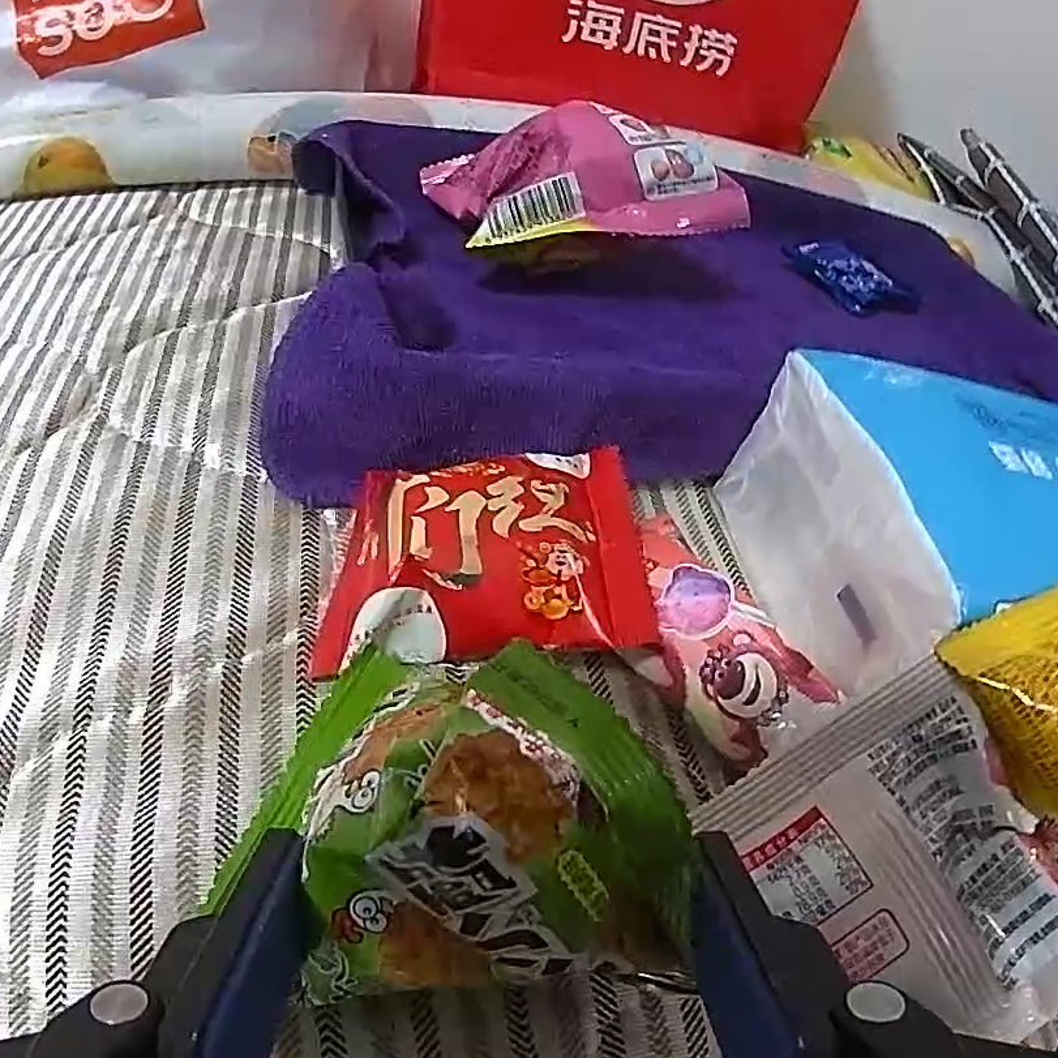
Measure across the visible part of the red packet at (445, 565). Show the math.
Real span: about 6.6 cm
Endpoints: (336, 576), (642, 548)
Apparent span = sqrt((642 - 336)^2 + (576 - 548)^2) = 307 px
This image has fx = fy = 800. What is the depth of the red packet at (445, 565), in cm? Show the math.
Distance from the camera = focal length * real span / apparent span = 800 * 6.6 / 307 = 17.2 cm
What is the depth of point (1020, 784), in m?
0.127
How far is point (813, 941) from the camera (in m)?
0.084
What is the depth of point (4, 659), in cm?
15.3
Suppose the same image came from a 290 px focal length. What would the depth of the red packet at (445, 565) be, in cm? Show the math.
Distance from the camera = focal length * real span / apparent span = 290 * 6.6 / 307 = 6.2 cm
